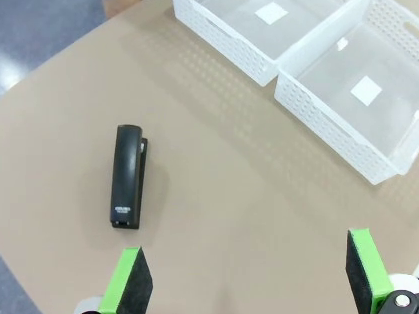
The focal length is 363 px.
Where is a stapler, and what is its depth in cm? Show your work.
Pixel: (129, 176)
Opposite edges: (122, 228), (133, 125)
Span in pixels = √((133 - 122)² + (228 - 125)²) = 104 px
Real span ≈ 11.9 cm
Distance from the camera = focal length · real span / span in pixels = 363 · 11.9 / 104 = 41.5 cm
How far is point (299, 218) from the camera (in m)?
0.446
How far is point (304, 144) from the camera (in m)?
0.493
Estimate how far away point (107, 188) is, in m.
0.438
